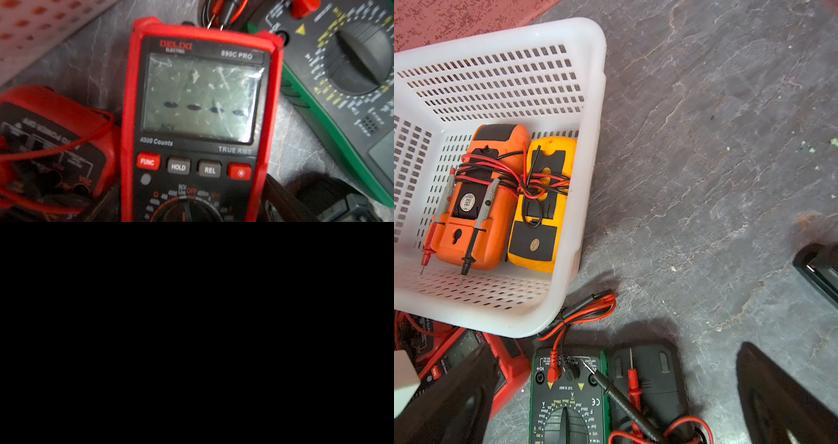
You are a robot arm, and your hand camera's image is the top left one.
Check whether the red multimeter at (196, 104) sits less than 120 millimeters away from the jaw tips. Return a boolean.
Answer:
true
